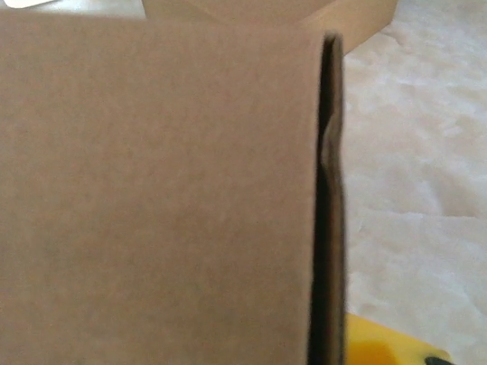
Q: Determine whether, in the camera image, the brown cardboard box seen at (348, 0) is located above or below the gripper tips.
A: Above.
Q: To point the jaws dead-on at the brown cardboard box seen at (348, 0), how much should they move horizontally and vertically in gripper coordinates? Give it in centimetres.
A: Right: 4.2 centimetres, up: 8.3 centimetres.
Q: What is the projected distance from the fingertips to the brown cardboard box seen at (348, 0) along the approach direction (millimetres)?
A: 211 millimetres.
